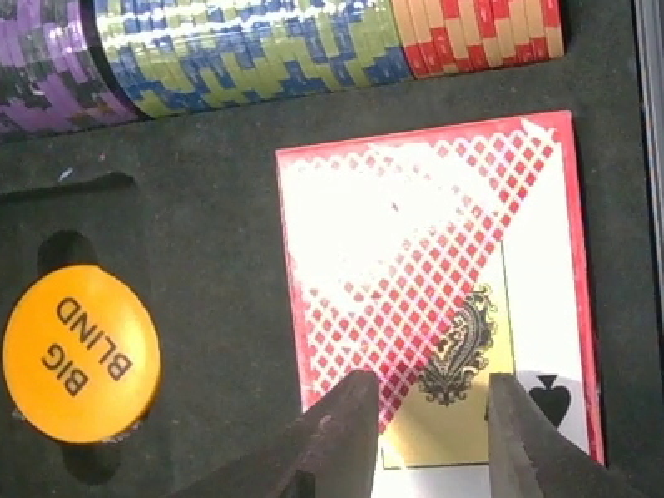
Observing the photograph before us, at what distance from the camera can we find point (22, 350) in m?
0.217

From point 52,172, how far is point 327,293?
83 millimetres

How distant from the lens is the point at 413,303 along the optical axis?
0.153 meters

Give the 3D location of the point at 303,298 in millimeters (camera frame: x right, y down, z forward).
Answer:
(-6, 11, 164)

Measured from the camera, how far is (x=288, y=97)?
17.4 cm

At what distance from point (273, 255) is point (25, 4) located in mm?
78

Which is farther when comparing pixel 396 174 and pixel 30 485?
pixel 30 485

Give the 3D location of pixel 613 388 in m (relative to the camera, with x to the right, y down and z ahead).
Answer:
(0.060, 0.030, 0.147)

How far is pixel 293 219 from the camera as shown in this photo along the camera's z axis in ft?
0.540

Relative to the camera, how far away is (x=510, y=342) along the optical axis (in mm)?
146

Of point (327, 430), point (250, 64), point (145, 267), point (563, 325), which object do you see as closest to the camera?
point (327, 430)

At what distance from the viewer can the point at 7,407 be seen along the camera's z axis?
0.220 m

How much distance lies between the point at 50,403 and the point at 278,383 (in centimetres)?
7.6

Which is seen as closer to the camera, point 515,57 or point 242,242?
point 515,57

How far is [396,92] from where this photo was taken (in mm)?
164

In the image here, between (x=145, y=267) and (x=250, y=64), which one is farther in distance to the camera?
(x=145, y=267)

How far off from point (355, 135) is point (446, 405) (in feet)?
0.210

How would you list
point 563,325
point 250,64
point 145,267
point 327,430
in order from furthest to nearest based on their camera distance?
point 145,267, point 250,64, point 563,325, point 327,430

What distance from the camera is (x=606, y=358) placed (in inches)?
5.79

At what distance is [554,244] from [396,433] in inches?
2.10

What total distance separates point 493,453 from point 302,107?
3.54 inches

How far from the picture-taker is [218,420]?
180 mm

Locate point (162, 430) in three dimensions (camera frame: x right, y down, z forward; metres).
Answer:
(-0.045, 0.049, 0.201)
